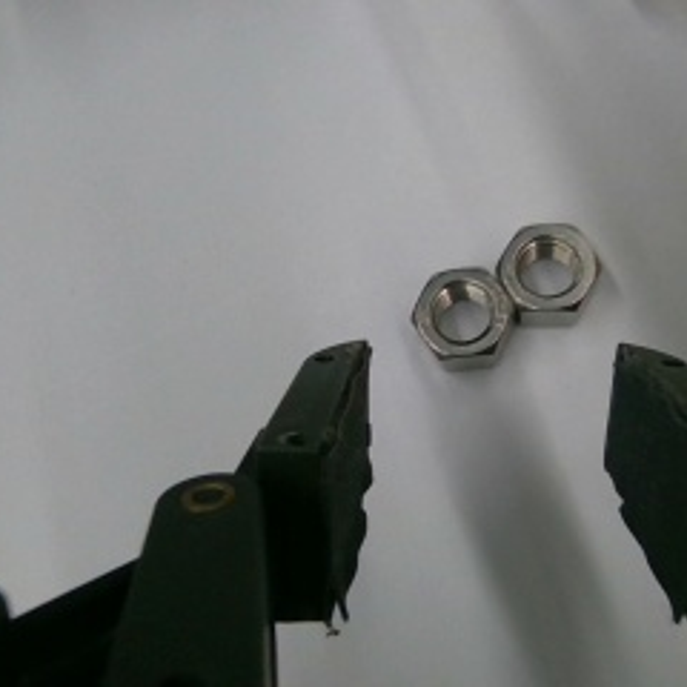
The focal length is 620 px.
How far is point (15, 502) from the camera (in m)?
0.156
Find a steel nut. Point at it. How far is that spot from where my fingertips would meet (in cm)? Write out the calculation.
Where the fingertips would meet: at (477, 379), depth ≈ 11.2 cm
Steel nut: at (468, 284), depth ≈ 14.7 cm
Forward = object depth - fingertip depth = 14.7 - 11.2 = 3.5 cm
Right of the fingertips ≈ 0.0 cm
Down from the fingertips ≈ -2.0 cm
Distance = sqrt(forward^2 + right^2 + down^2) = sqrt(3.5^2 + 0.0^2 + (-2.0)^2) = 4.0 cm
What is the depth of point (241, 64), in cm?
18.4
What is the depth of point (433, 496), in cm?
14.1
